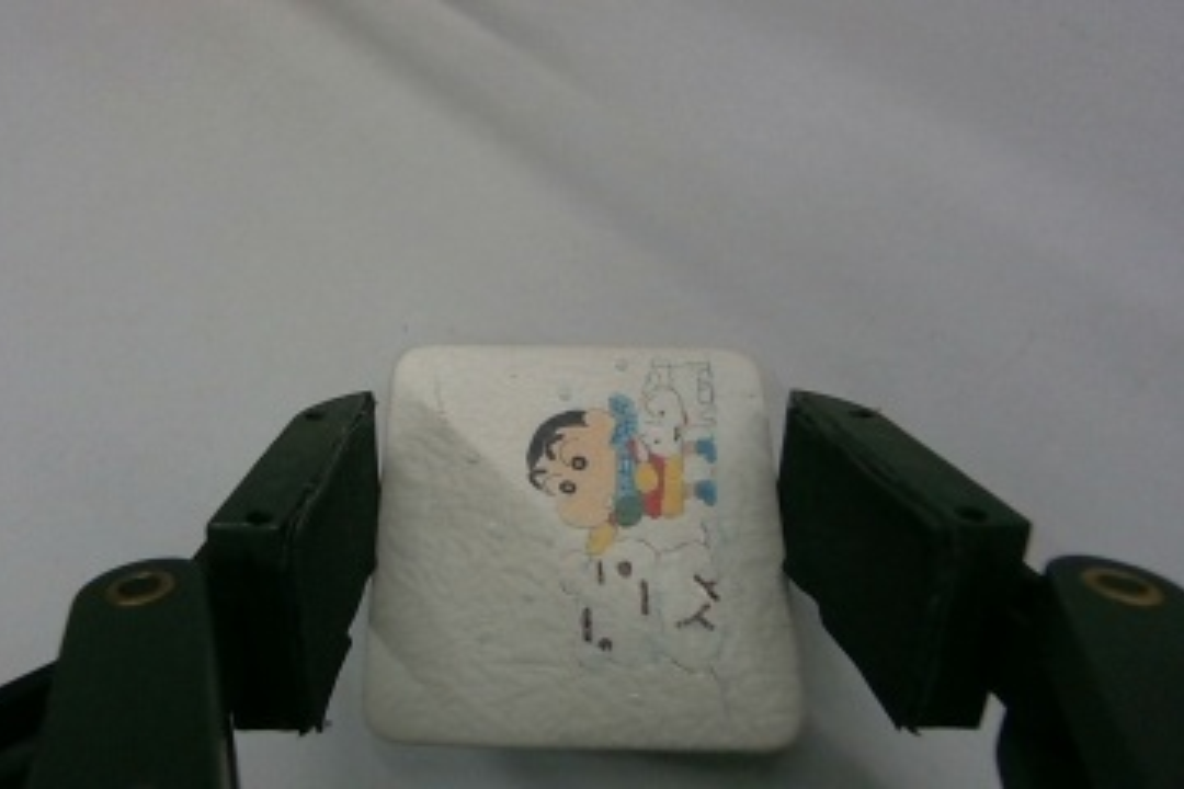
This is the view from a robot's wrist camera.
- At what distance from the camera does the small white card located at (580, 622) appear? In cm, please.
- 8.2 cm
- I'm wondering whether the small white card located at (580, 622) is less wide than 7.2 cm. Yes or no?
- Yes
